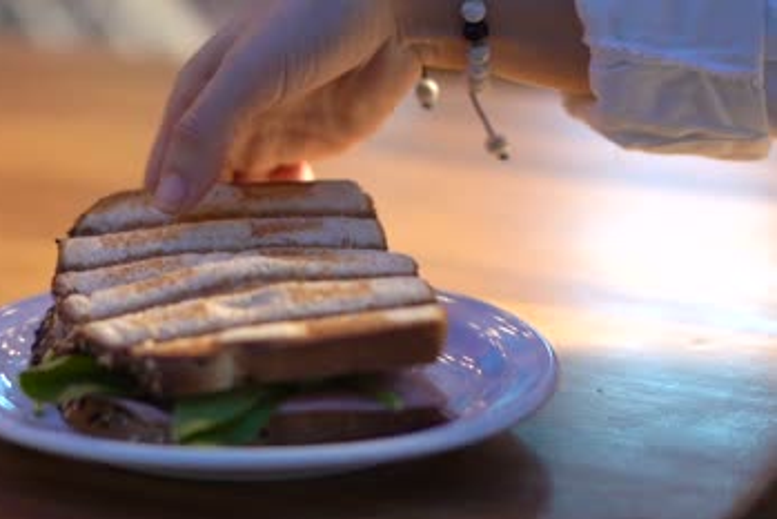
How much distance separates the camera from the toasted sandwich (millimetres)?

roughly 814 mm

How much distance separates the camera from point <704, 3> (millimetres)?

roughly 932 mm

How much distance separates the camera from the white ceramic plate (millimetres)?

roughly 876 mm

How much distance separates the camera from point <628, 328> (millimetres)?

roughly 965 mm

